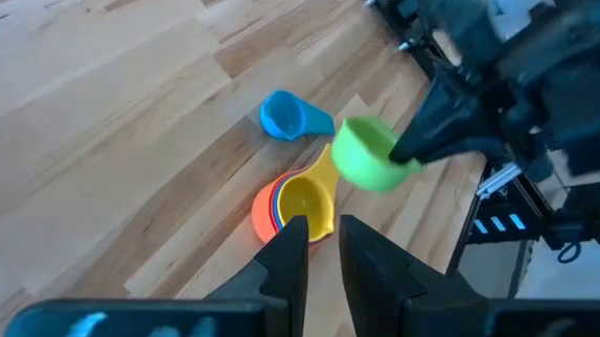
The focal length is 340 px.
Looking at the yellow cup near (306, 197) and the blue cup near (290, 117), the one closer to the robot's fingers is the yellow cup.
